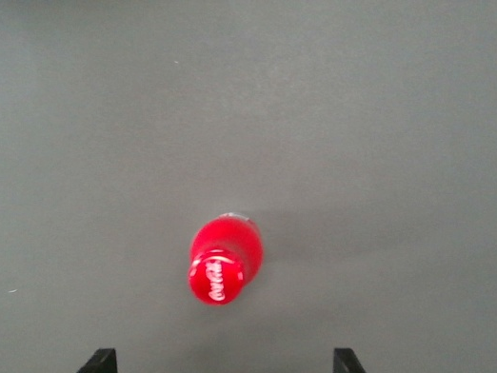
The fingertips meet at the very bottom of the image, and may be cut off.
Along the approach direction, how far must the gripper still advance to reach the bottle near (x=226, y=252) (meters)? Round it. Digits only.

0.03

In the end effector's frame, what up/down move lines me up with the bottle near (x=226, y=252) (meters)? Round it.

0.04 up

